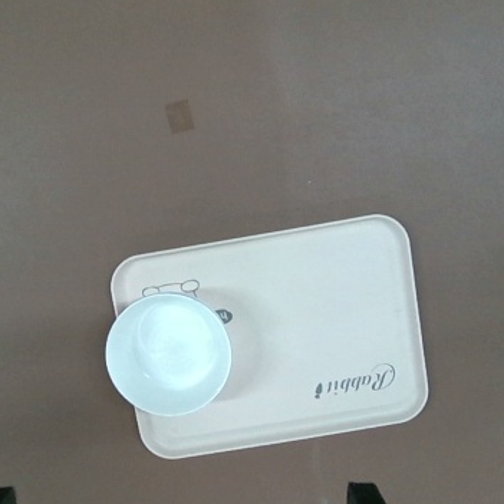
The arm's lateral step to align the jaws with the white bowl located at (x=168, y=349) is 42 mm to the left.
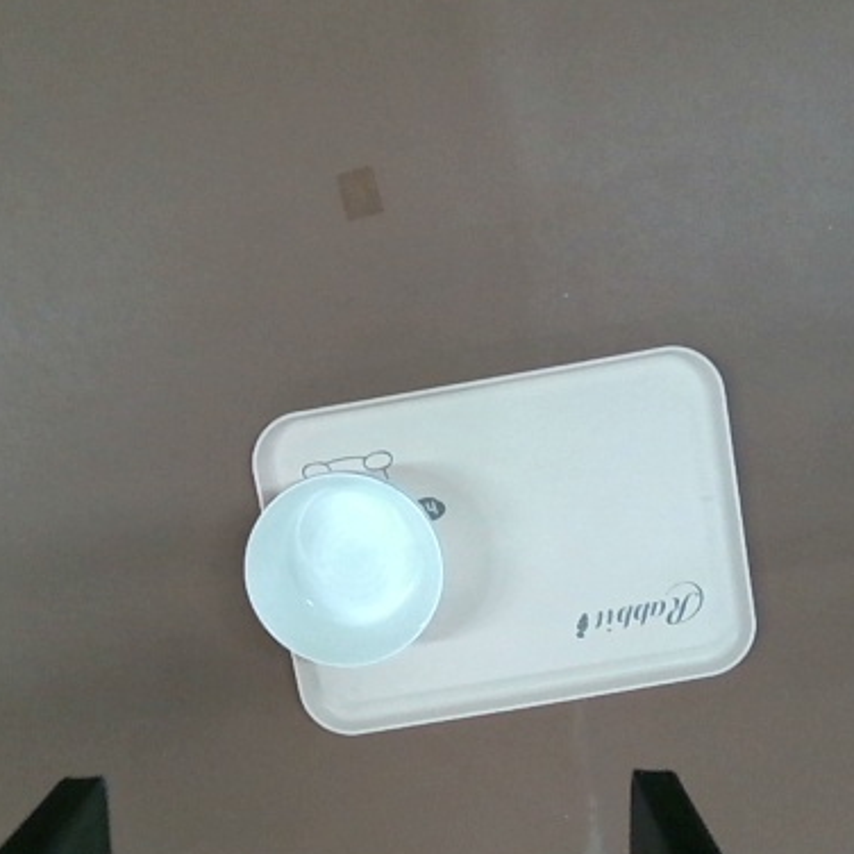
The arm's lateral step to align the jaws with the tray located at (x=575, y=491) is 105 mm to the right.
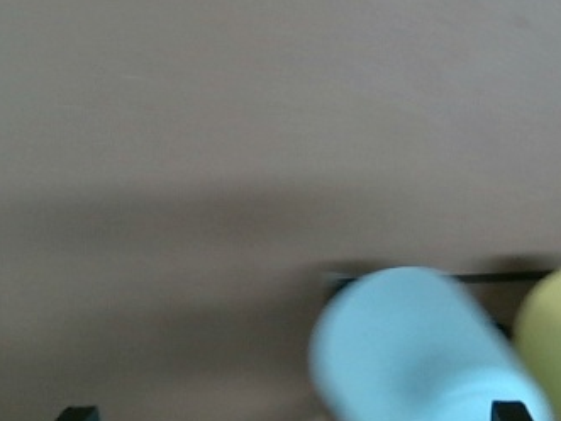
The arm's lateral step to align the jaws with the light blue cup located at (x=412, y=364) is 36 mm to the right.
